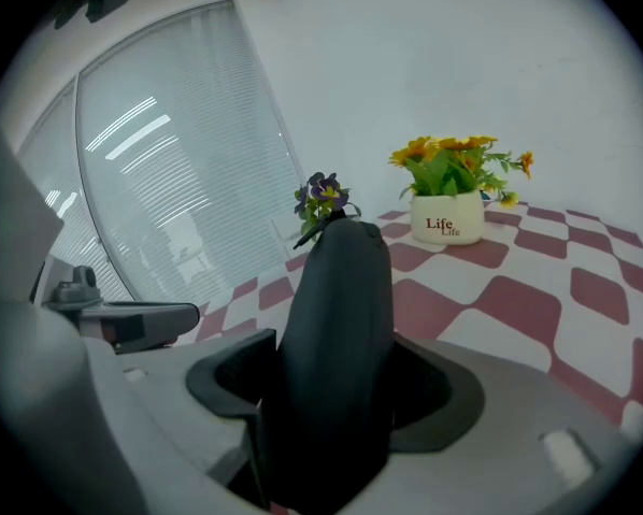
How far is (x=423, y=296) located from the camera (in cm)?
15.6

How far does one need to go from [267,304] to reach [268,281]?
86 millimetres

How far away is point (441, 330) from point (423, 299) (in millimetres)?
42

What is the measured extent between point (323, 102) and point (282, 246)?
2.501 ft

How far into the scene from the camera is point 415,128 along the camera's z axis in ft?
1.232

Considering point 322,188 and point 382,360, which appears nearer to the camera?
point 382,360

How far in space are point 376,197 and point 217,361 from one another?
0.796 metres

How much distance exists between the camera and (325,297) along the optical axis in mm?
100

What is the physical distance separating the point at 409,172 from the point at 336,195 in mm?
433

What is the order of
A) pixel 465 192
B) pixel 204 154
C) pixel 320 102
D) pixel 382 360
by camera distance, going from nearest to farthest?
1. pixel 382 360
2. pixel 465 192
3. pixel 204 154
4. pixel 320 102

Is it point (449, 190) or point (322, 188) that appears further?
point (322, 188)

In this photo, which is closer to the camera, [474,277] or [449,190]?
[474,277]

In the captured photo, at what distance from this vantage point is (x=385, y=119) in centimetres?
44.7

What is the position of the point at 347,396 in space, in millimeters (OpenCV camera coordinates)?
(13, 73, 70)

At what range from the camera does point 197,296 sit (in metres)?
0.715

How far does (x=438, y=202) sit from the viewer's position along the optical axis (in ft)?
0.629

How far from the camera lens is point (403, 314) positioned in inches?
5.81

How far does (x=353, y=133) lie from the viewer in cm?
61.9

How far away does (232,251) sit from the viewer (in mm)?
731

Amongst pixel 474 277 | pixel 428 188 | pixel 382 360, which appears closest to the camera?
pixel 382 360

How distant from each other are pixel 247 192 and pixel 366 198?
22.91 inches

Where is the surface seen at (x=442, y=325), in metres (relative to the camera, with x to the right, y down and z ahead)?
(0.107, 0.061, 0.118)

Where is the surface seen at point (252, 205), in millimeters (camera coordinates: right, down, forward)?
(-325, -239, 710)
